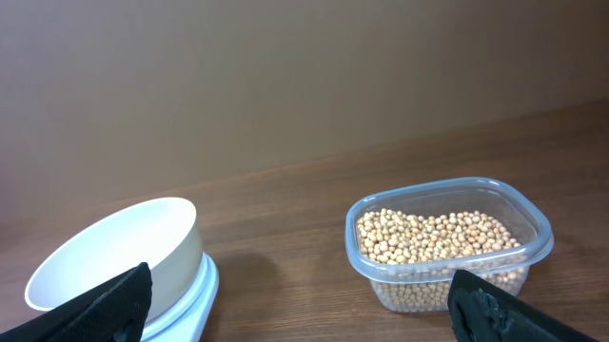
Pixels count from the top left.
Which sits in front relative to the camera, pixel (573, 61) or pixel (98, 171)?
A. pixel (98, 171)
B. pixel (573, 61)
B
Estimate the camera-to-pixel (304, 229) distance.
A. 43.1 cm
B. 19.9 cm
A
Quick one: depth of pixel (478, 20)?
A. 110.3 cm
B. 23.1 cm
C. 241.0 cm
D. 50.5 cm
D
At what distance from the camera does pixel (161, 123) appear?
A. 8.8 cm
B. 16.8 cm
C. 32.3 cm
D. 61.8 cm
D
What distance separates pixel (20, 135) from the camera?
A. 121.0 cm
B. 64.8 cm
B
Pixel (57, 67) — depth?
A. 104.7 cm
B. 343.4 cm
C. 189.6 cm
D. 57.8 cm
D
